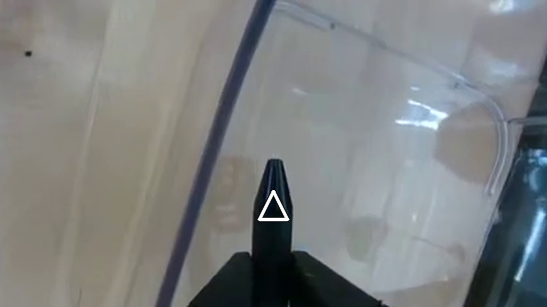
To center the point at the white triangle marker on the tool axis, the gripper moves 0 mm right and 21 mm up.
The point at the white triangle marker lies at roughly 100 mm from the camera.
